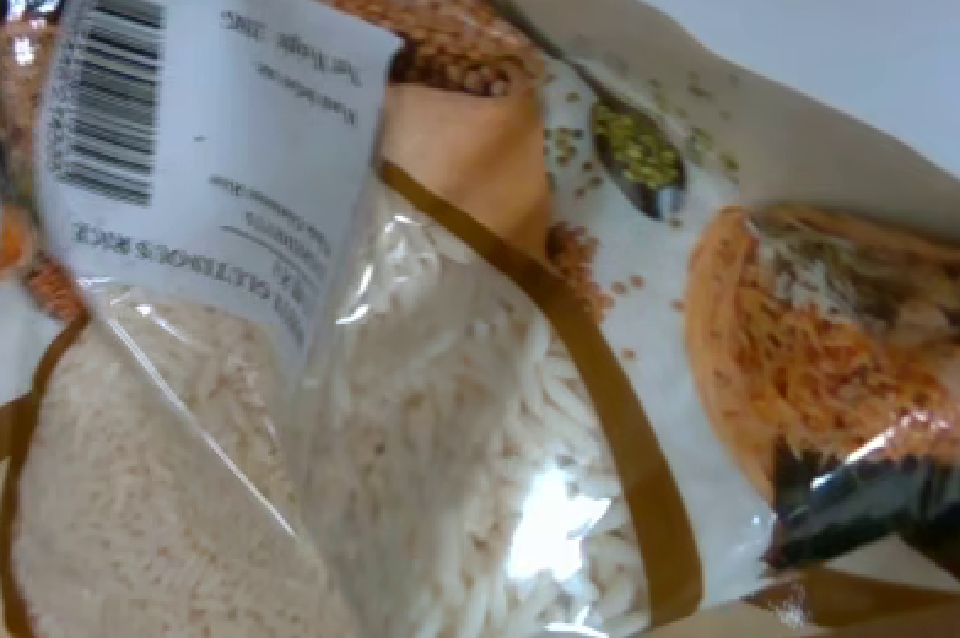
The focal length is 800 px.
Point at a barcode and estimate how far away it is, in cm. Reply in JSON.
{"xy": [111, 114], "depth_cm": 11.0}
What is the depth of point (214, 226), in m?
0.109
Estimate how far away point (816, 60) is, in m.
0.465
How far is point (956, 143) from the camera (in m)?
0.529
